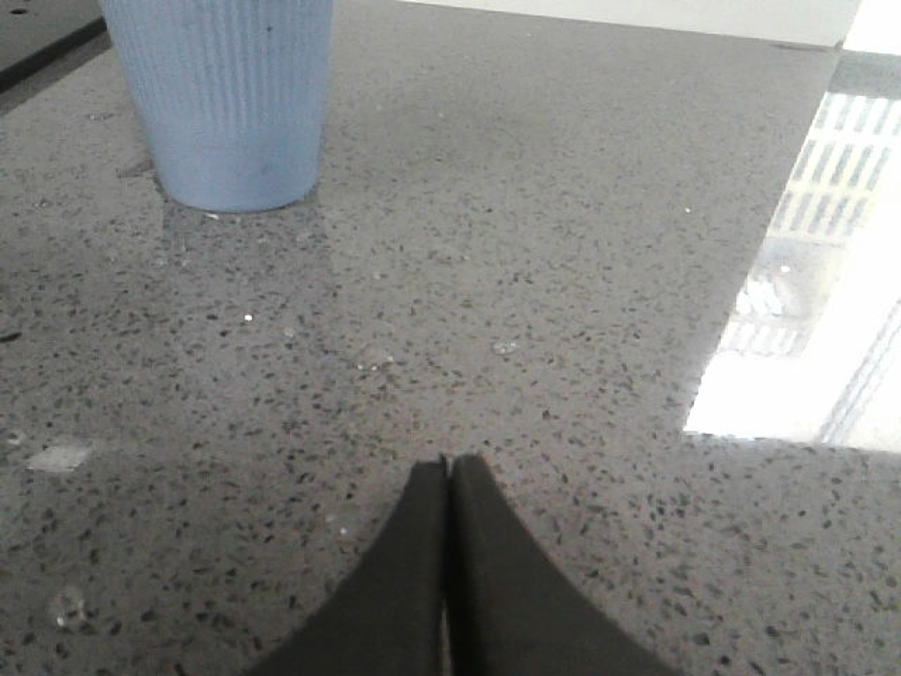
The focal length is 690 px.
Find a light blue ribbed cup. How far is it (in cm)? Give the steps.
Pixel: (218, 92)
Opposite edges: (135, 106), (324, 106)
Span in pixels = 324 - 135 = 189 px
Actual span: about 6.1 cm
Distance = focal length * actual span / span in pixels = 690 * 6.1 / 189 = 22.3 cm
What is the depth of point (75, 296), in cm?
20.2
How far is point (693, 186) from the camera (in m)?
0.311
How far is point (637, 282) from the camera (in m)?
0.246
